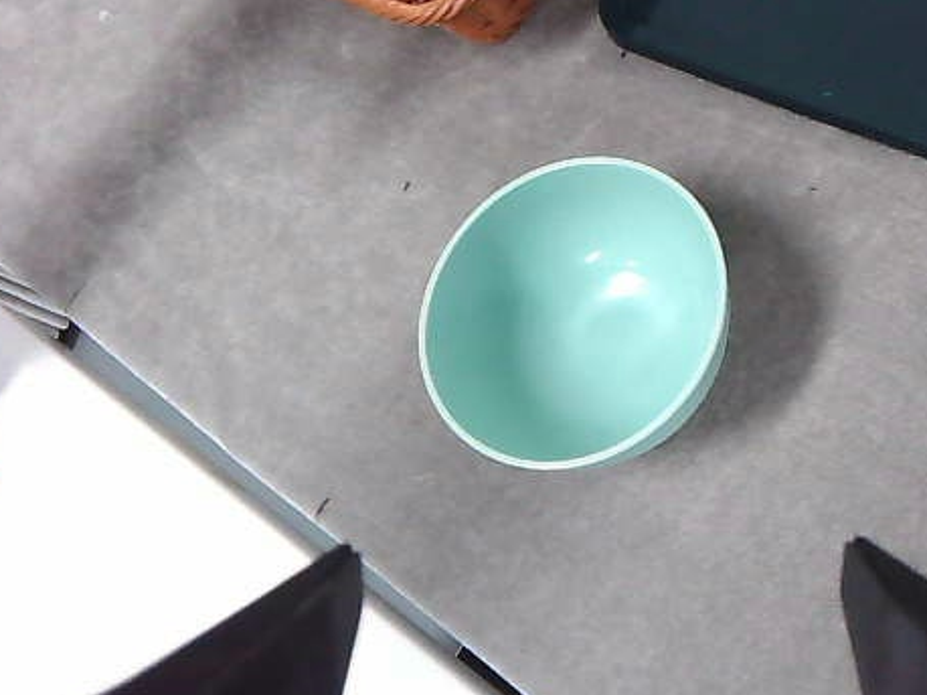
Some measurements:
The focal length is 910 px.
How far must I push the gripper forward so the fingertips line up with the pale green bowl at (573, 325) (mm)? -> 260 mm
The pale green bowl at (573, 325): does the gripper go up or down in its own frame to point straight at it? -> down
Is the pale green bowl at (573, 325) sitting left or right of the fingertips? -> left
